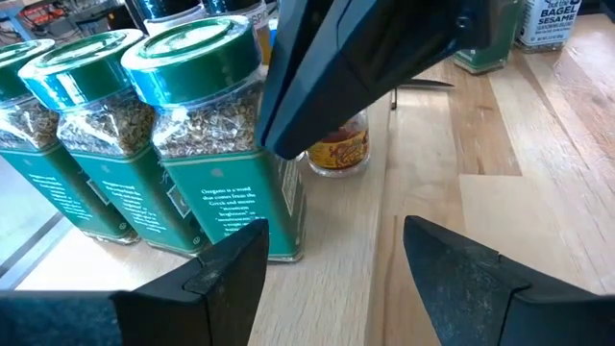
How far from the point at <365, 317> is the point at <179, 79>? [centimetres] Number only.
=> 11.4
How far from the point at <40, 174> is the point at <151, 39>? [centimetres] Number only.
=> 9.7
How far from the point at <404, 169> is the point at <568, 208>? [centimetres] Number only.
=> 11.0
Work out how far the point at <568, 208> is from the camera's viewpoint. [centimetres] Number only.
=> 20.2
Along the viewing direction, how far away is the point at <404, 169>? [centimetres] Number only.
=> 25.6
